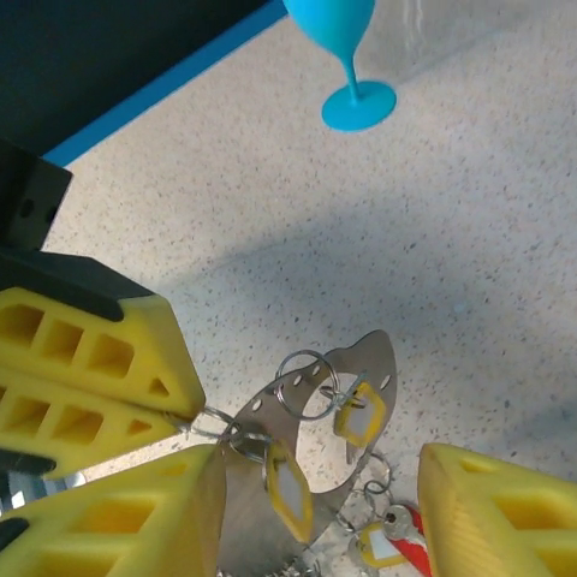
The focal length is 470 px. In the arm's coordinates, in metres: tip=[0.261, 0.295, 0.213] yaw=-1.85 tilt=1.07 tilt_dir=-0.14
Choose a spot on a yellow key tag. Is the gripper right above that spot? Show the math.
Yellow key tag: at (378, 552)
Where the gripper would land: (414, 556)
Offset right in the image ≈ -0.020 m
Offset up in the image ≈ 0.004 m
Image right, in the arm's axes = (cos(yaw), sin(yaw)) = (cos(-1.85), sin(-1.85)) = (-0.276, -0.961)
Image up, in the arm's axes = (-sin(yaw), cos(yaw)) = (0.961, -0.276)
Move = offset right * image right + offset up * image up = -0.020 * (-0.276, -0.961) + 0.004 * (0.961, -0.276) = (0.009, 0.018) m
Goal = tip + move = (0.261, 0.295) + (0.009, 0.018) = (0.270, 0.313) m
Distance to move = sqrt(0.009^2 + 0.018^2) = 0.02012 m
Lined up (within 0.02 m)? 0.02012 >= 0.02, so no
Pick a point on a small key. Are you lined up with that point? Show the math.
Small key: at (402, 523)
Where the gripper would land: (414, 556)
Offset right in the image ≈ -0.005 m
Offset up in the image ≈ 0.017 m
Image right, in the arm's axes = (cos(yaw), sin(yaw)) = (cos(-1.85), sin(-1.85)) = (-0.276, -0.961)
Image up, in the arm's axes = (-sin(yaw), cos(yaw)) = (0.961, -0.276)
Move = offset right * image right + offset up * image up = -0.005 * (-0.276, -0.961) + 0.017 * (0.961, -0.276) = (0.018, 0.000) m
Goal = tip + move = (0.261, 0.295) + (0.018, 0.000) = (0.279, 0.295) m
Distance to move = sqrt(0.018^2 + 0.000^2) = 0.018 m
Lined up (within 0.02 m)? 0.018 < 0.02, so yes
